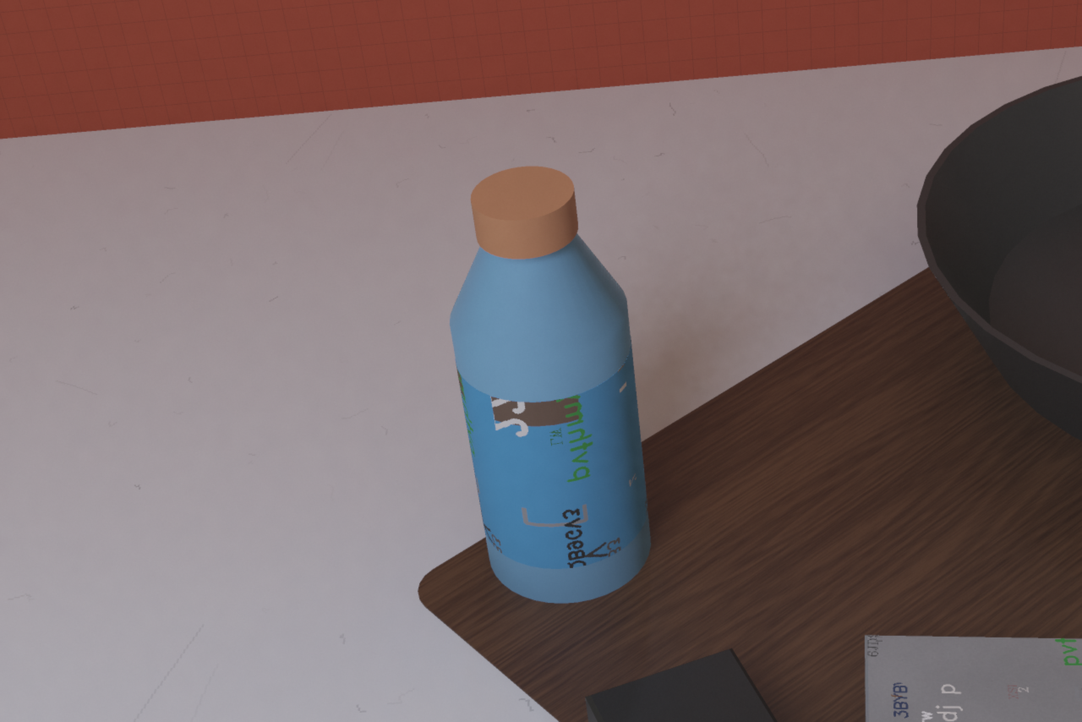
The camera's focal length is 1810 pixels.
the bottle measured width	2.1 in
